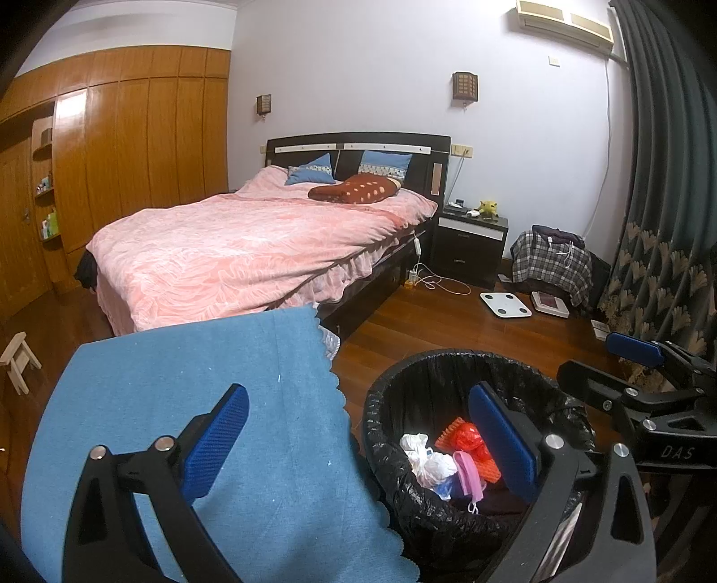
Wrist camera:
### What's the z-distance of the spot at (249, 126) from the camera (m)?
Roughly 2.59m.

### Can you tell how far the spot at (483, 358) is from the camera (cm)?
About 44cm from the camera.

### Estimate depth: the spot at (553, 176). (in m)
The camera is 1.49m from the spot at (553, 176).

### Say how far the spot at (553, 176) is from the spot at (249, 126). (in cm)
Somewhere around 319cm.

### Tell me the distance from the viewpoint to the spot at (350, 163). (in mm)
2151mm, roughly.

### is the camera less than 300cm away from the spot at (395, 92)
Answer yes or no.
yes

